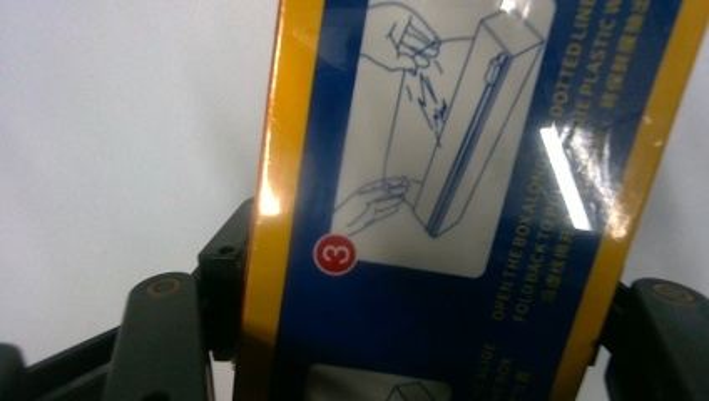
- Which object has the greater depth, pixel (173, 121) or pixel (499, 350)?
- pixel (173, 121)
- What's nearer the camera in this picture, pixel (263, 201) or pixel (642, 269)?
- pixel (263, 201)
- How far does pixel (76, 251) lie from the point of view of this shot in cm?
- 11.1 cm
